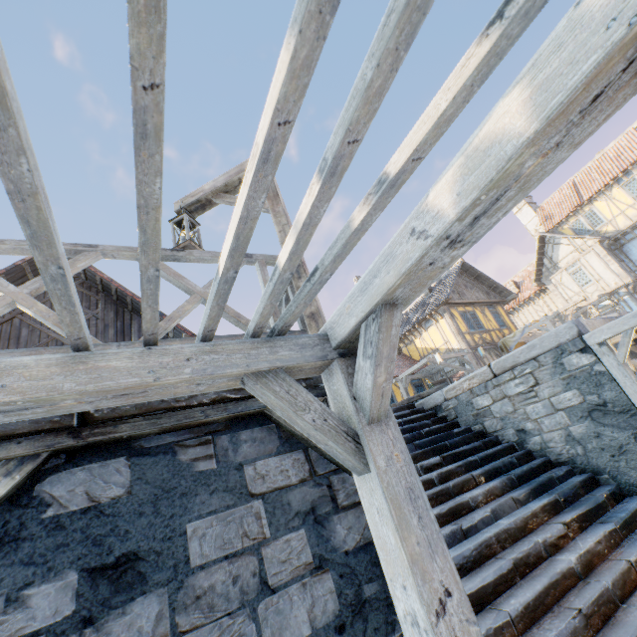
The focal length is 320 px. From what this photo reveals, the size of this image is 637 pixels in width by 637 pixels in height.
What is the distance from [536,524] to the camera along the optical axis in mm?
4109

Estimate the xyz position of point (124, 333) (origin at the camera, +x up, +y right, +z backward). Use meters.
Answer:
(-0.39, -4.92, -8.10)

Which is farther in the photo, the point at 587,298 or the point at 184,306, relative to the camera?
the point at 587,298

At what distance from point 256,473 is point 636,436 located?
18.2 feet

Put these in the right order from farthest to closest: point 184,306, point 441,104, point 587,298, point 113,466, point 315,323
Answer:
point 587,298
point 315,323
point 184,306
point 113,466
point 441,104

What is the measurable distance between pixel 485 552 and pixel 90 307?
941cm

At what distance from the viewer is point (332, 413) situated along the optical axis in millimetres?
1847

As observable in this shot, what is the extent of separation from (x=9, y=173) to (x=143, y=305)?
2.06ft

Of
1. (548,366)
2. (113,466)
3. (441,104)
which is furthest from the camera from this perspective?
(548,366)

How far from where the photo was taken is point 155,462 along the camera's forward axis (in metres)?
2.10

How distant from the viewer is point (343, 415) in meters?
1.97

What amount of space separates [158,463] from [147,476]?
93 millimetres

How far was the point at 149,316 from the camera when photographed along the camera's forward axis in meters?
1.39

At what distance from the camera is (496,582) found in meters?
3.23

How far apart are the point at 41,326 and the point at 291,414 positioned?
8443 millimetres

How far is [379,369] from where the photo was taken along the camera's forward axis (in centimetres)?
178

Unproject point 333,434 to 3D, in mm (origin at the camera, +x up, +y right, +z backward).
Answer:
(-648, 86, -1780)

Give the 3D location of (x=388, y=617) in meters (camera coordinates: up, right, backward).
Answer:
(-1.84, 0.43, -1.96)

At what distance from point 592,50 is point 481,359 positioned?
19.1 m

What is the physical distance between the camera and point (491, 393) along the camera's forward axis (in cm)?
646

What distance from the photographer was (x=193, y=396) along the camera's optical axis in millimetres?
2266

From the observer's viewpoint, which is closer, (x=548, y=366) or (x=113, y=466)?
(x=113, y=466)

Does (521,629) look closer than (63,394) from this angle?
No
